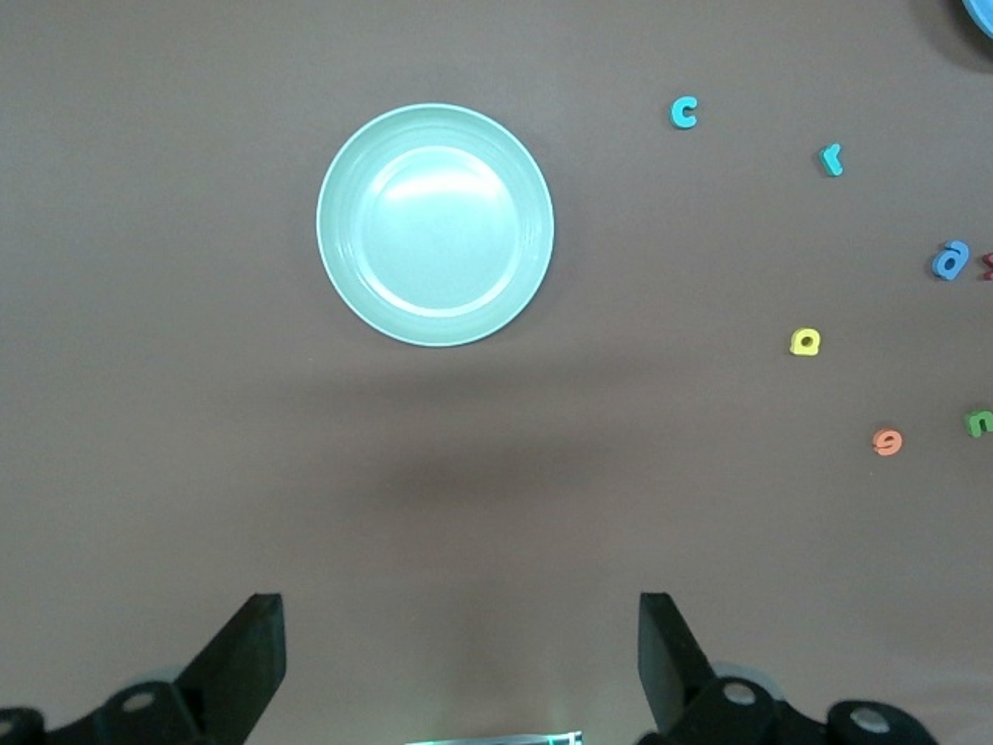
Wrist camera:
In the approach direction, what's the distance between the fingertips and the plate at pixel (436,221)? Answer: 36.7 centimetres or so.
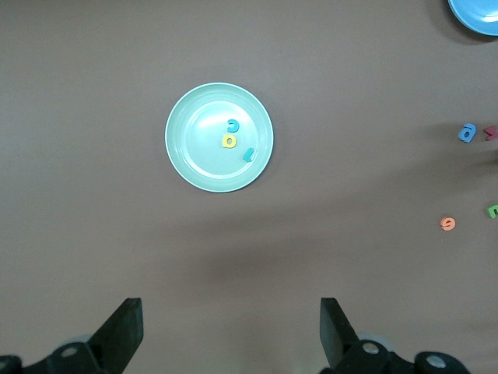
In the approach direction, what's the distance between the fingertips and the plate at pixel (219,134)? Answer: 41.4 centimetres or so.
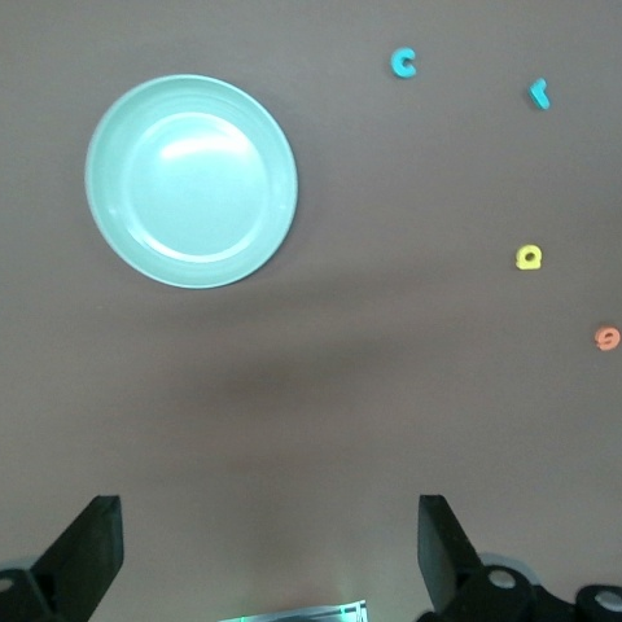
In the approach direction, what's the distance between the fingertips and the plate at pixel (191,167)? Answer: 34.0 centimetres or so.
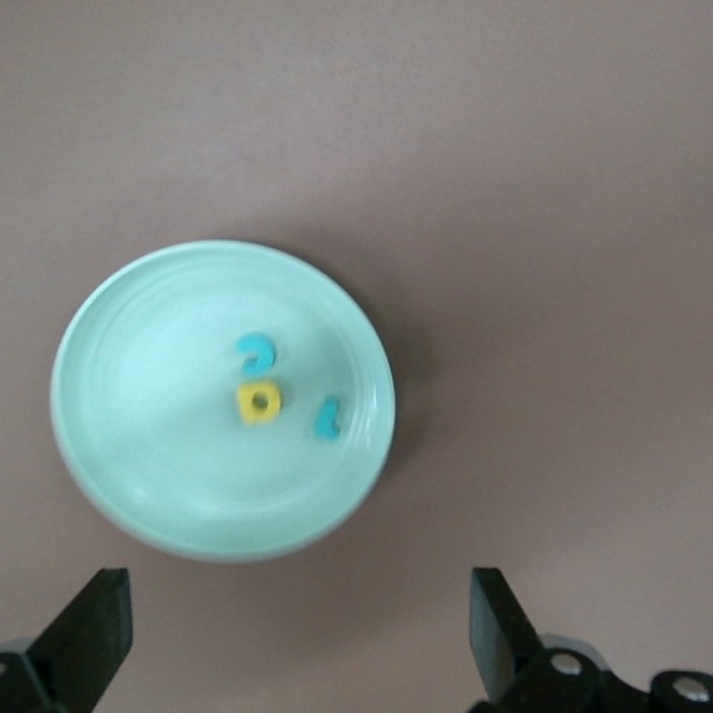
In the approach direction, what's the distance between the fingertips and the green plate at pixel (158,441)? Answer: 19.4 centimetres or so.
